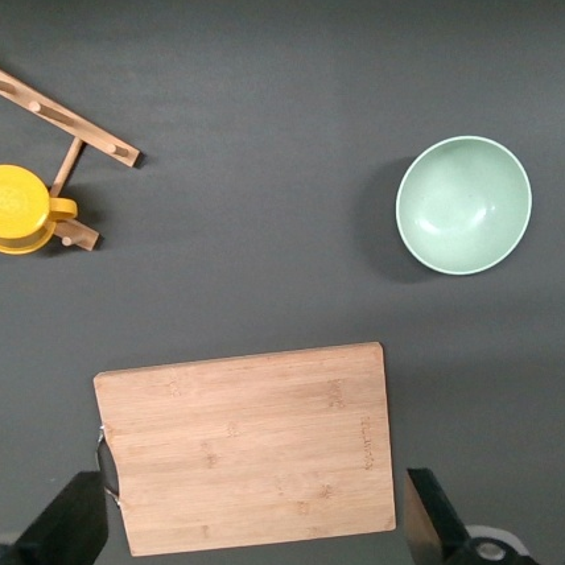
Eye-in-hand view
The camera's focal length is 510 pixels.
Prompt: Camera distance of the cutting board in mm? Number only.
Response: 599

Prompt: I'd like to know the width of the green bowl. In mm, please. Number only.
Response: 133

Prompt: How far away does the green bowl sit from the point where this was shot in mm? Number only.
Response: 544

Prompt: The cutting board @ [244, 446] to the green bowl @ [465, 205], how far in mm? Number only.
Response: 367

